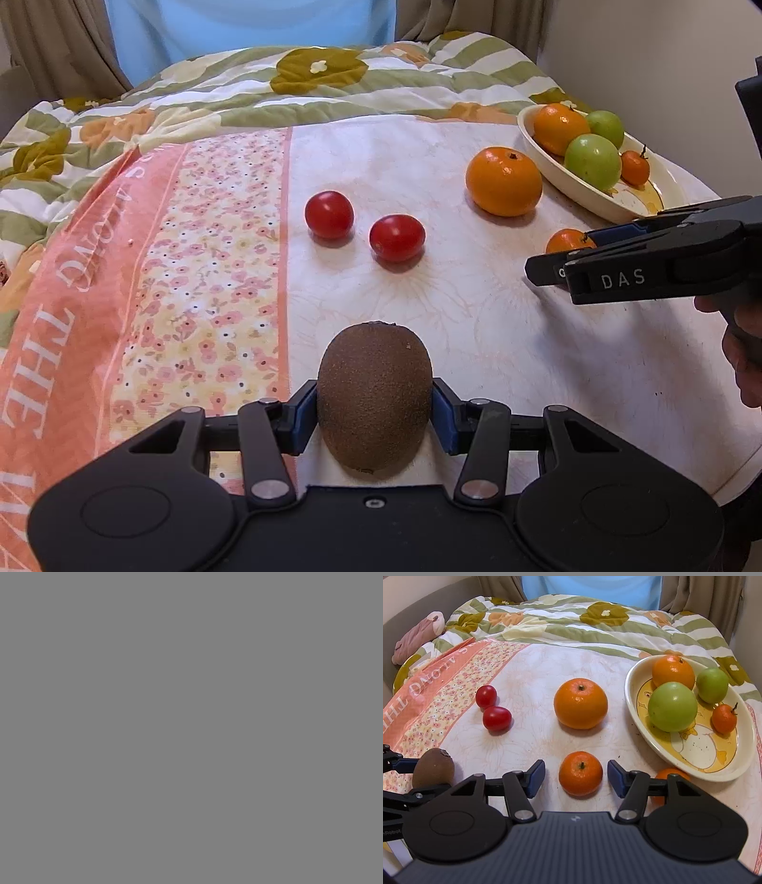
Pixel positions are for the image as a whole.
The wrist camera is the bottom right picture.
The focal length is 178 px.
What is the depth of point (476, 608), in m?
0.903
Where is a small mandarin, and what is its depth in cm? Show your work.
Pixel: (580, 773)
Edges: (558, 774), (602, 774)
Span in the image = 602 - 558 = 44 px
Actual span ~ 3.7 cm
Distance = focal length * actual span / span in the image = 178 * 3.7 / 44 = 15.0 cm
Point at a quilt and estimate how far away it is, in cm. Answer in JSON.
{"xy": [572, 623], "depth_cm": 76.5}
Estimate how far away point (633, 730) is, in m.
0.191
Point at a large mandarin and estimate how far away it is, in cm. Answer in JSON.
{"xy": [580, 703], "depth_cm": 17.1}
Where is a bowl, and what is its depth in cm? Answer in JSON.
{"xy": [644, 727], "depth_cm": 15.4}
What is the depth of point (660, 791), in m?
0.084
